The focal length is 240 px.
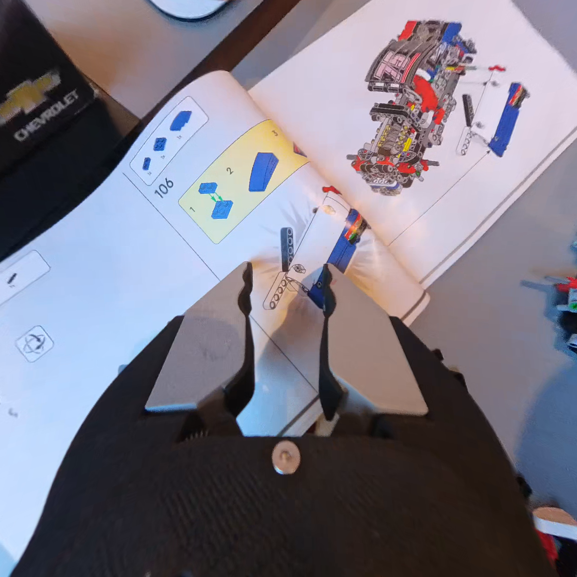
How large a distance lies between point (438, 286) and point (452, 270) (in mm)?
18

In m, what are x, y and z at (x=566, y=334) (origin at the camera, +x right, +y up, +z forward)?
(0.214, -0.036, 0.186)

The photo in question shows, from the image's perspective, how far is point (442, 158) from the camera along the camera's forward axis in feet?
0.609

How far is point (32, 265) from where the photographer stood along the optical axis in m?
0.145

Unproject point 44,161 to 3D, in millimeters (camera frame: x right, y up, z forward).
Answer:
(-160, 83, 159)

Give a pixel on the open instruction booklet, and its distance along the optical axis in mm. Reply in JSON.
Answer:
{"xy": [125, 249], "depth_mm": 152}

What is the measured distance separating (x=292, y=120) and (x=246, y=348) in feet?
0.557

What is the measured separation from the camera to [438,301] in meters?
0.179

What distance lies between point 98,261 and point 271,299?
10.9 cm

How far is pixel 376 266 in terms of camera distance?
161 millimetres

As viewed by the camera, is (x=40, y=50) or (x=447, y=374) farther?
(x=40, y=50)

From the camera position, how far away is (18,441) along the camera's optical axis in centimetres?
13.8

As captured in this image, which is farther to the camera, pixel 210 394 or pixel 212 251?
pixel 212 251

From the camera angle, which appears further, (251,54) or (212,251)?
(251,54)

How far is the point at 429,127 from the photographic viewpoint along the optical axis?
0.187m

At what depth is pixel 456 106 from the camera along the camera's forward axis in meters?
0.193

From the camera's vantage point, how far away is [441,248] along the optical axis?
0.586 feet

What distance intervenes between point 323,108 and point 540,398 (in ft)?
0.880
